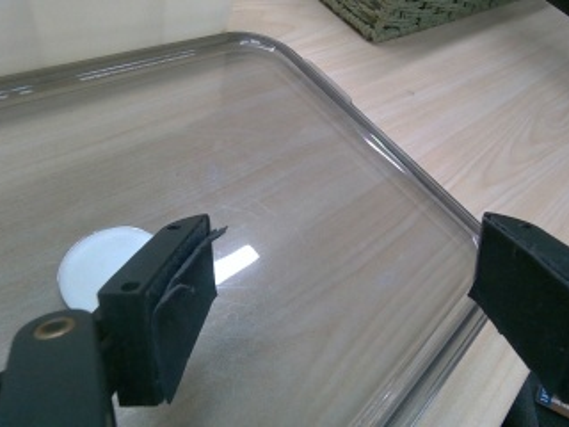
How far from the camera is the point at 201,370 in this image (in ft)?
0.42

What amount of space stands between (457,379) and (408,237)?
0.217 ft

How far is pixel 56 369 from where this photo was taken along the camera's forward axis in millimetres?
56

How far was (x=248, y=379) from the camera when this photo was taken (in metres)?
0.13

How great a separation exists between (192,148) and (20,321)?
0.309 ft

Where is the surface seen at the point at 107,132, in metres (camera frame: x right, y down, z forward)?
(-0.077, -0.035, 0.173)

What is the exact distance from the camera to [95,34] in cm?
18.0

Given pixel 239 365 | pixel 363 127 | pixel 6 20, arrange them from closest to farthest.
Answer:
1. pixel 239 365
2. pixel 6 20
3. pixel 363 127

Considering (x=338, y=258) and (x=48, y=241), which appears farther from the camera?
(x=338, y=258)

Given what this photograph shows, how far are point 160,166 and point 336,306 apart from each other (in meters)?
0.10

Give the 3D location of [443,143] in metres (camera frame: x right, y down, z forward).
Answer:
(0.101, -0.045, 0.239)

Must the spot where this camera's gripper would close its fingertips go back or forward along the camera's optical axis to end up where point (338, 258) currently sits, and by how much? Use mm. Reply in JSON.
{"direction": "forward", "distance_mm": 55}

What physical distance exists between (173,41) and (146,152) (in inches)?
3.06

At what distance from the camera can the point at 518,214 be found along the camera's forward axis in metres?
0.22

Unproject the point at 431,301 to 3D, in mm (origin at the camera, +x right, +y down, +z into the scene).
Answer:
(65, 39, 168)

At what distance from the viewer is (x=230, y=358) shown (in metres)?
0.13

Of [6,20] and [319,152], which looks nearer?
[6,20]

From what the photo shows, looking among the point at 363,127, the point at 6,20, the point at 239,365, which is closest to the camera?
the point at 239,365

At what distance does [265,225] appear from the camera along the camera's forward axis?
0.17 metres

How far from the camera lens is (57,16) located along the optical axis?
0.538 feet

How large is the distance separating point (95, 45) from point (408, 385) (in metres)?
0.20

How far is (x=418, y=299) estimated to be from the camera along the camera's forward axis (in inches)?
6.57

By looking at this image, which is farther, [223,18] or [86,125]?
[223,18]

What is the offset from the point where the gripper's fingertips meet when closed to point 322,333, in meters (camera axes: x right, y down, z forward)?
(-0.002, 0.038, 0.034)

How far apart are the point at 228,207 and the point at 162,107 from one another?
6.4 cm

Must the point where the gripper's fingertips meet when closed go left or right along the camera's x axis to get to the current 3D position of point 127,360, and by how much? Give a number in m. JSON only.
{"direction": "left", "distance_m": 0.044}

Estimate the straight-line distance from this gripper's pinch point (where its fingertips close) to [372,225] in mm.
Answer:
76
